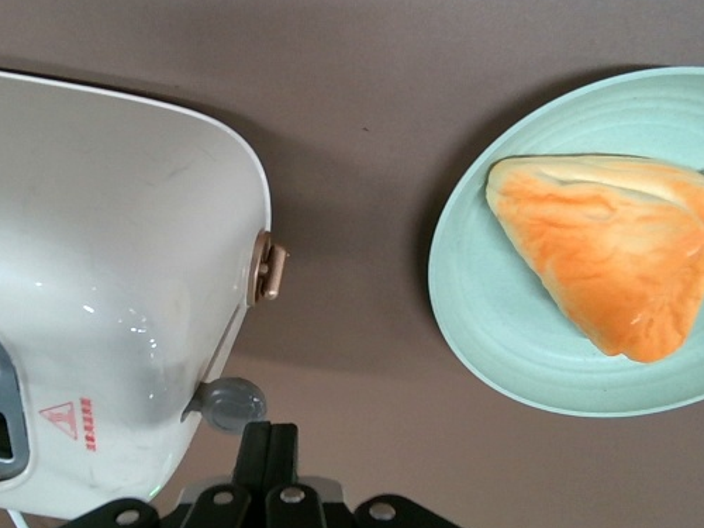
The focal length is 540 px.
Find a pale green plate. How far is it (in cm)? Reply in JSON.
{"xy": [677, 114], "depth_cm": 25.2}
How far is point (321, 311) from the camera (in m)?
0.339
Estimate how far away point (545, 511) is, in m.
0.400
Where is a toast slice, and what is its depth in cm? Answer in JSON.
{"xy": [621, 234], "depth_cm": 24.6}
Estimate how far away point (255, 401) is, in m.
0.192
